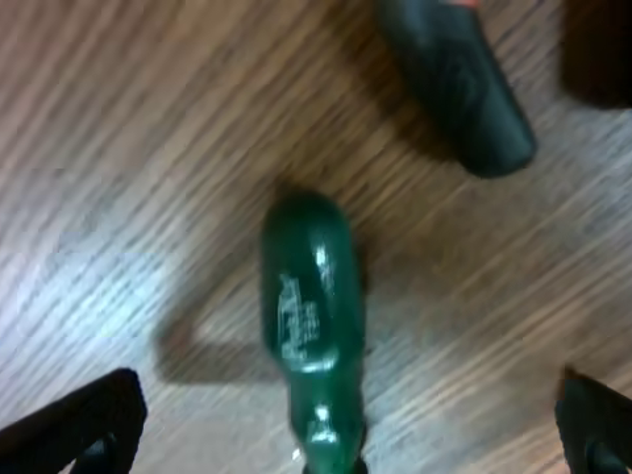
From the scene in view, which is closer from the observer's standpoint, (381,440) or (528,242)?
(528,242)

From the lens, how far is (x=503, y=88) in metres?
0.062

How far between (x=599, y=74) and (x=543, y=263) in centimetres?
3.7

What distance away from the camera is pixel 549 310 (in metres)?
0.086

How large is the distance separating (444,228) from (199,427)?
7.8cm

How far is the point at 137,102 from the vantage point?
85 mm

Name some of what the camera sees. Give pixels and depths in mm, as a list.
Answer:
- wood-grain table (92,171): 91 mm
- green-handled screwdriver (312,310): 73 mm

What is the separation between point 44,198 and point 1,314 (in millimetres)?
33

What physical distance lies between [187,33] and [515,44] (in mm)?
59

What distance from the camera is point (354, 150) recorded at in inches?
3.22

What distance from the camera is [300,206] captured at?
7.5 cm

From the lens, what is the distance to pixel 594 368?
0.089 m

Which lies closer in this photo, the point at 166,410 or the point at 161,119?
the point at 161,119

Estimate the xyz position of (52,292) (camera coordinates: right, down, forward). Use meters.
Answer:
(-0.060, 0.013, 0.102)

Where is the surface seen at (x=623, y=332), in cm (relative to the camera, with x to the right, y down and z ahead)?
(6.6, 2.0, 8.6)

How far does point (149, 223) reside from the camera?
0.093 meters

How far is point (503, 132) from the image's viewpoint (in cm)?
6.3
